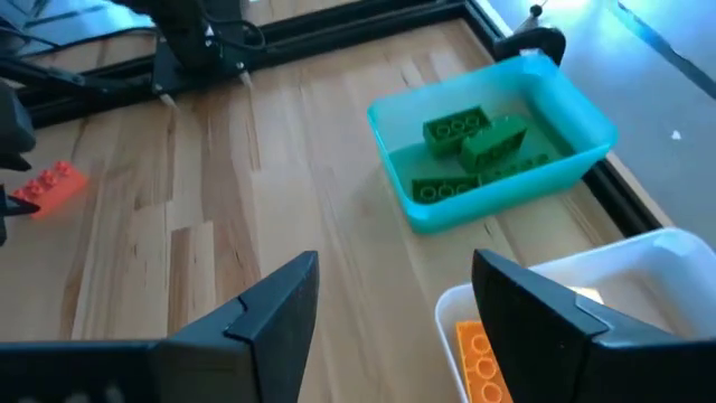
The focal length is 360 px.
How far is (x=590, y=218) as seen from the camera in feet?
1.08

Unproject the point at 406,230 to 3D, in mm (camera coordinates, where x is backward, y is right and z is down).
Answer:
(-343, 39, 26)

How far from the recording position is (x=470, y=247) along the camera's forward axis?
0.33 m

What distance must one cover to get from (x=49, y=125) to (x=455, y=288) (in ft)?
1.83

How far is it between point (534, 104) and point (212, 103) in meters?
0.39

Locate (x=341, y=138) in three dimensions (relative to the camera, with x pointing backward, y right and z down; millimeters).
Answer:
(-413, -26, -73)

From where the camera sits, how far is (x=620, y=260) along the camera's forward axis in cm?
27.4

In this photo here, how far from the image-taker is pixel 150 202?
15.43 inches

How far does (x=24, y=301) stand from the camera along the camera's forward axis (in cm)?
34.3

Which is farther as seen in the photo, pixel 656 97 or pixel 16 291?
pixel 656 97

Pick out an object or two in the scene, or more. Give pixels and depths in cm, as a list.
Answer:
- orange block [480,357]: 25.7 cm
- teal bin [492,139]: 35.1 cm

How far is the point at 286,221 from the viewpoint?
1.186 feet

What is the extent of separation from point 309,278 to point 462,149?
29.9 centimetres

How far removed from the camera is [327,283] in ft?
1.06

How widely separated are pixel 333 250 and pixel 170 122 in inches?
11.27

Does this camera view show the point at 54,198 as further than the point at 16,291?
Yes

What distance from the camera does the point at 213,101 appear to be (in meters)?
0.47

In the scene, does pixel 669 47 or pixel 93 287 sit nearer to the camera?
pixel 93 287
